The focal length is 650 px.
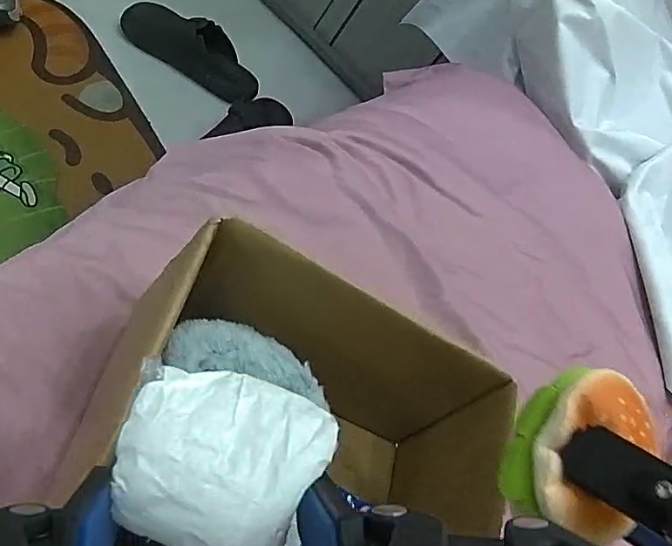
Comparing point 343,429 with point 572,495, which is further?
point 343,429

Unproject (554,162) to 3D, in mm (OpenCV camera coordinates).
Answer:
(219, -110, 613)

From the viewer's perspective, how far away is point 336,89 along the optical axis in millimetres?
1339

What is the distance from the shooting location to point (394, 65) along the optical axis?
1.297 metres

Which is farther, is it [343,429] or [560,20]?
[560,20]

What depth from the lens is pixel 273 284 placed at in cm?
26.8

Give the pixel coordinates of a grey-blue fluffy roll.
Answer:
(243, 356)

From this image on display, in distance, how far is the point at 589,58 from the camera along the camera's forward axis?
64.4 cm

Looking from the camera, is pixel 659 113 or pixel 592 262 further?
pixel 659 113

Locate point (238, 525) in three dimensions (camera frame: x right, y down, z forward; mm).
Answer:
(-19, 51, 123)

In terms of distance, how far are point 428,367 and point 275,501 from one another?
0.556ft

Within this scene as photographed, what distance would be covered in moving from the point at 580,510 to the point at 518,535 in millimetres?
95

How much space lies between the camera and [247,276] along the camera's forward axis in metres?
0.267

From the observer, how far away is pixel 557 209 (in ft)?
1.872

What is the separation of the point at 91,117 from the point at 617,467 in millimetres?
955

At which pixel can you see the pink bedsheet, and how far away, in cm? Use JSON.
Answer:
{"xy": [435, 199], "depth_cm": 48.0}

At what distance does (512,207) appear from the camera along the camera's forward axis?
0.533 meters

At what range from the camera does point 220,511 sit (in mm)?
122

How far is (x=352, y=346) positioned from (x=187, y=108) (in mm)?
884

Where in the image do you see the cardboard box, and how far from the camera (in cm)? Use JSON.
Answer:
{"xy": [444, 434], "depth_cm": 30.5}
